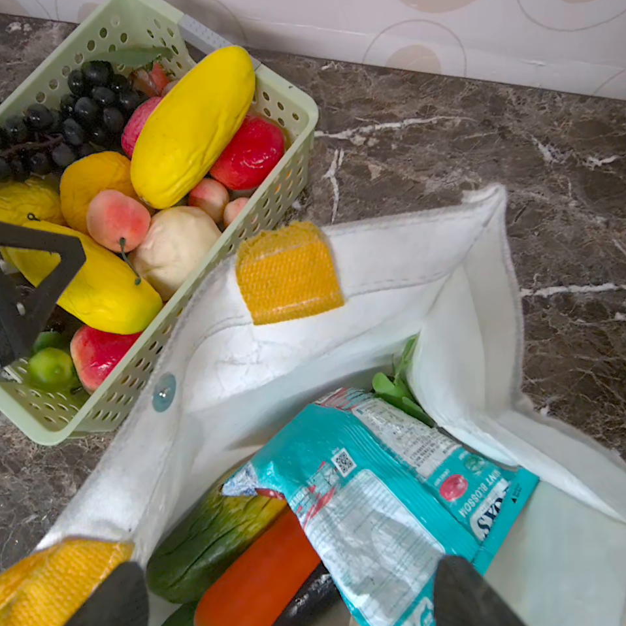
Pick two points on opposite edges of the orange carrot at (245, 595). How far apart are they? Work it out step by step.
True size ≈ 4.0 cm
Edge pixels: (220, 577), (276, 618)
Size in pixels = sqrt((276 - 220)^2 + (618 - 577)^2) = 69 px
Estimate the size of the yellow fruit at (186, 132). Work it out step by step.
True size ≈ 12.3 cm
Edge pixels: (140, 196), (246, 52)
Size in pixels = sqrt((246 - 140)^2 + (196 - 52)^2) = 179 px
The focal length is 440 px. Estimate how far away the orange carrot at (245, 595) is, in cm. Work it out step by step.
Distance from the camera = focal length * true size / size in pixels = 440 * 4.0 / 69 = 25.5 cm
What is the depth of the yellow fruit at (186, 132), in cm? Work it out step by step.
Distance from the camera = focal length * true size / size in pixels = 440 * 12.3 / 179 = 30.2 cm
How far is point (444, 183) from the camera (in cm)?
39.7
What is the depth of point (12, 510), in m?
0.351
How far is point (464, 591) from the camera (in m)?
0.081
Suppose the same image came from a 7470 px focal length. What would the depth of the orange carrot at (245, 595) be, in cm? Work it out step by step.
Distance from the camera = focal length * true size / size in pixels = 7470 * 4.0 / 69 = 433.0 cm
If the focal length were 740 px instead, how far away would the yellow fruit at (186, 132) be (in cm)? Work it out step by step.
Distance from the camera = focal length * true size / size in pixels = 740 * 12.3 / 179 = 50.8 cm
